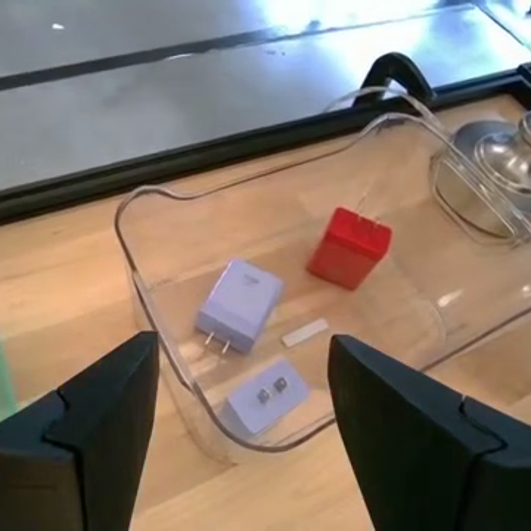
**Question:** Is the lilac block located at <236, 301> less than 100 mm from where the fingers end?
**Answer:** no

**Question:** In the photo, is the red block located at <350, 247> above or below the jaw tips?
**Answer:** above

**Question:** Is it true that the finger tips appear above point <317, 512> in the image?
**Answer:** yes

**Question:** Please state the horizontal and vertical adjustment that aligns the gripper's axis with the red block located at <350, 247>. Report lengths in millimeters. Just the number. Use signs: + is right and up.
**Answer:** [+102, -49]

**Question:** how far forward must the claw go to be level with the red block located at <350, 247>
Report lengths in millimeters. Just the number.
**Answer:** 242

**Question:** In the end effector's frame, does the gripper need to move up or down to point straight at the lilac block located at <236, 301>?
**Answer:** down

